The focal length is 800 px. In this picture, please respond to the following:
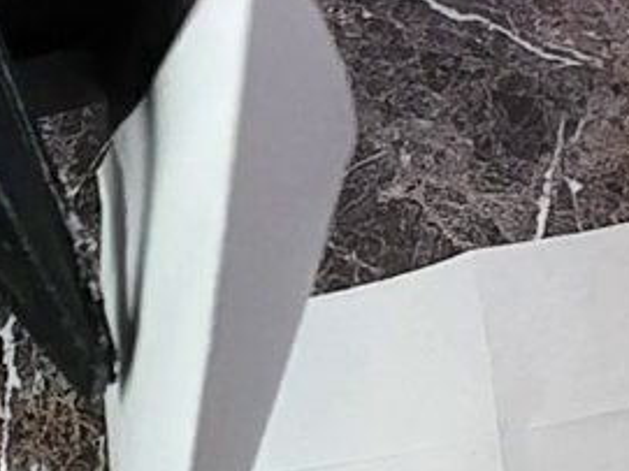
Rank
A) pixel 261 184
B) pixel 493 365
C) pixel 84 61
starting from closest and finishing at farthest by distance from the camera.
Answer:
1. pixel 261 184
2. pixel 84 61
3. pixel 493 365

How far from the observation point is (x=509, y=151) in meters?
0.42

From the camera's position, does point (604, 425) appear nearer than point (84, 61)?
No

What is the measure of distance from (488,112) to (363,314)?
145 millimetres

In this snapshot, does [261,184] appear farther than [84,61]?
No

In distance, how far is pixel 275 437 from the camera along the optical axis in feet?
1.20

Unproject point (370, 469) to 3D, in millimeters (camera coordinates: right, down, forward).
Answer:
(26, 101, 338)

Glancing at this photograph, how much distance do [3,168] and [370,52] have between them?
1.473 ft

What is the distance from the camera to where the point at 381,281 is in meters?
0.40

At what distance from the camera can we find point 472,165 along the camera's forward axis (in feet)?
1.41

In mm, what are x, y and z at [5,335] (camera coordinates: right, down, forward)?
(-195, 63, 475)

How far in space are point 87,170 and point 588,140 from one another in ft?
1.11

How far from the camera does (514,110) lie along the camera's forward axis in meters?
0.44

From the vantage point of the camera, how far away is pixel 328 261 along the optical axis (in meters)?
0.42

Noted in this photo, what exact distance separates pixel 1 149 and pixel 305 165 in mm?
40

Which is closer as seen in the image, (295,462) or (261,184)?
(261,184)

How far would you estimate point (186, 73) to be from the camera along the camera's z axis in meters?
0.09

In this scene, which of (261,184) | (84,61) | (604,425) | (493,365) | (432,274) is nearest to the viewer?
(261,184)

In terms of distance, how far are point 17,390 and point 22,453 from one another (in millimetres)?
46

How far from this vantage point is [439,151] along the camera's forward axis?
444mm

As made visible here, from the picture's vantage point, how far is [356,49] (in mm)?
529

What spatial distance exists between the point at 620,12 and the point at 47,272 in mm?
454

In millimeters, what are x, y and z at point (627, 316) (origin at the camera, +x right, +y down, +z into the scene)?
(142, 33, 341)
